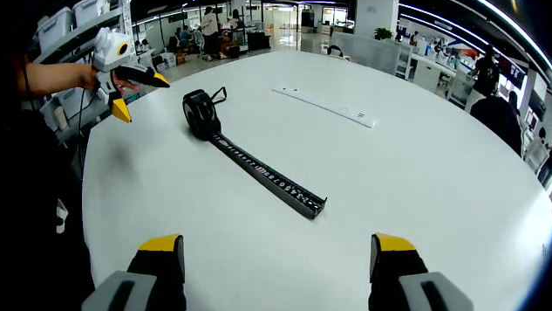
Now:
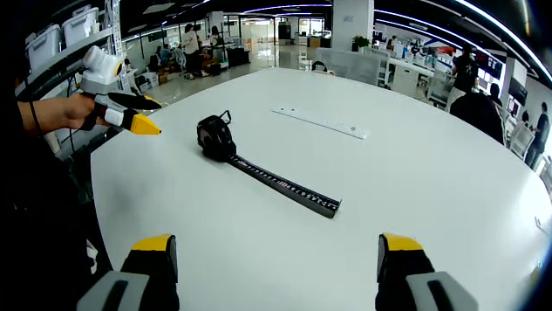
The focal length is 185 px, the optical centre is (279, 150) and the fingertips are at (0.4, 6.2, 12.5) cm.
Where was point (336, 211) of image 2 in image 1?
[319, 211]
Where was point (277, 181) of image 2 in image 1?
[256, 166]
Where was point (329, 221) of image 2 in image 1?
[308, 222]
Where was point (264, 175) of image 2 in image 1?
[243, 157]
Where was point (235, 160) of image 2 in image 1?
[217, 139]
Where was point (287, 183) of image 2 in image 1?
[266, 170]
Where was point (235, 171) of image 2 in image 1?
[215, 152]
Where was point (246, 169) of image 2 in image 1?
[226, 150]
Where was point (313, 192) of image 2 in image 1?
[294, 184]
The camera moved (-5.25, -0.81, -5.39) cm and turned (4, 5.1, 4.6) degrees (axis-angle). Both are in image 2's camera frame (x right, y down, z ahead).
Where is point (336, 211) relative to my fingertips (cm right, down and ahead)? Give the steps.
Match in image 1: (319, 211)
Lens distortion: too large to triangulate
Depth ≈ 26.9 cm
Right of the camera ≈ 9.1 cm
Down from the camera ≈ 9.6 cm
From the fingertips = (right, down, depth) − fingertips = (9.1, 9.6, 26.9) − (0.4, 6.2, 12.5) = (8.7, 3.4, 14.4) cm
Would the fingertips close on that exact spot? no
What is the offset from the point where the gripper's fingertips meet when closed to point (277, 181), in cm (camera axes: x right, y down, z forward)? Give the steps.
Match in image 1: (256, 166)
Lens distortion: small
Without the rotation = (256, 166) rotated by (-4, -5.1, -4.6) degrees = (241, 182)
Parallax in x = 241 − 277 = -36 px
Pixels from centre = 241 − 279 = -38 px
Depth = (focal length × move right − pixels from centre × move ahead) ÷ parallax = (185 × (-5.25) − (-38) × (-5.39)) ÷ (-36) = (-971.25 − 204.82) ÷ (-36) = -1176.07 ÷ (-36) = 32.7 cm
Right of the camera ≈ -0.2 cm
Down from the camera ≈ 5.5 cm
From the fingertips = (right, down, depth) − fingertips = (-0.2, 5.5, 32.7) − (0.4, 6.2, 12.5) = (-0.6, -0.7, 20.2) cm
Would the fingertips close on that exact spot? no
